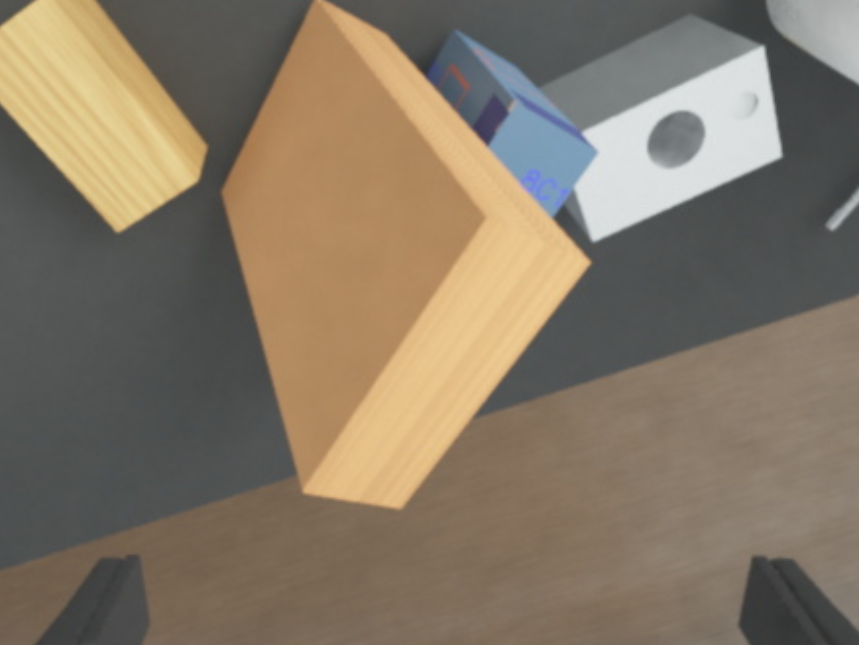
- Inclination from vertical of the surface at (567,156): 90°
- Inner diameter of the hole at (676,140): 2.5 cm
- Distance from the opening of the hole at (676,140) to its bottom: 3.3 cm
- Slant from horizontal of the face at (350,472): 12°
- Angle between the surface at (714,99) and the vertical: 90°
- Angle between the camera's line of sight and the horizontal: 57°
